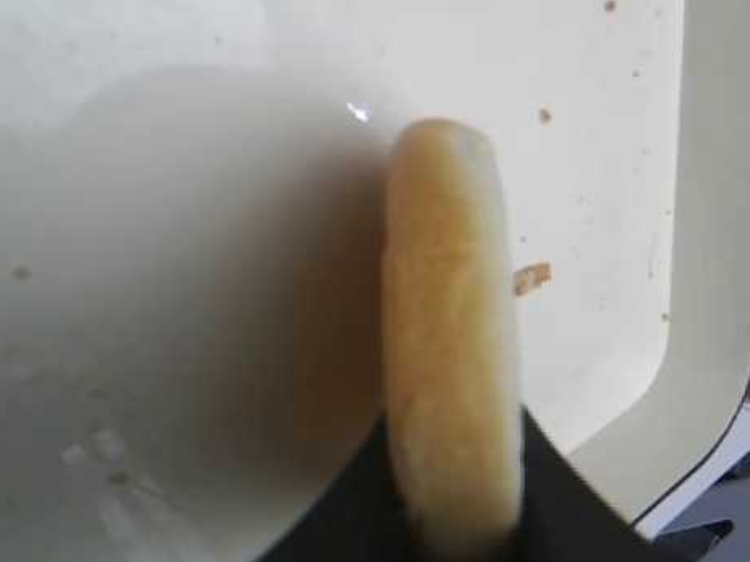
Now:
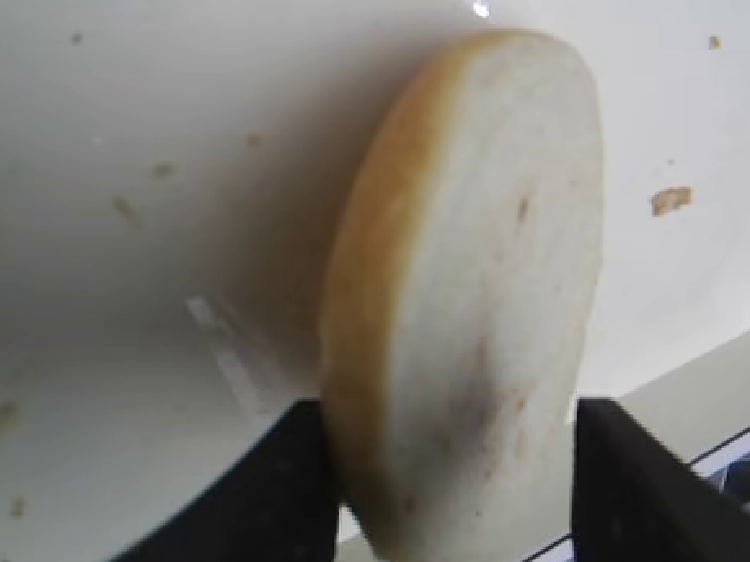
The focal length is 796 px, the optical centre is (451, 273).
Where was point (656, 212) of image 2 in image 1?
[518, 292]
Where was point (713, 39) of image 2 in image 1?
[543, 113]
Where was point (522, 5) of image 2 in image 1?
[332, 93]
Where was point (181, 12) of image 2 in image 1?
out of view
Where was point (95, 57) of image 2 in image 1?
out of view
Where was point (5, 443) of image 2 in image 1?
out of view
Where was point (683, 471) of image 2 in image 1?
on the gripper
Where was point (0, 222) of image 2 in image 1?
out of view
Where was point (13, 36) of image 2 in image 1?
out of view
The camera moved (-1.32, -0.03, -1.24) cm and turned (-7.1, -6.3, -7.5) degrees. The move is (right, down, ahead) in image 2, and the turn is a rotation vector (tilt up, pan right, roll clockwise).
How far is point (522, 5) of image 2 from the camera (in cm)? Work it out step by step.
In image 1: (332, 93)
Lens distortion: small
Without the rotation = (332, 93) rotated by (7.1, 6.3, 7.5) degrees = (449, -21)
Disparity in x = 449 - 522 = -73 px
Pixels from centre = 449 - 451 = -2 px
Depth = (focal length · move right - pixels from centre · move ahead) / disparity = (796 · (-1.32) - (-2) · (-1.24)) / (-73) = (-1050.72 - 2.48) / (-73) = -1053.2 / (-73) = 14.4 cm
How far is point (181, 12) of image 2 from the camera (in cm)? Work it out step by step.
In image 1: out of view, so can't triangulate
Depth by eye ≈ 11.7 cm
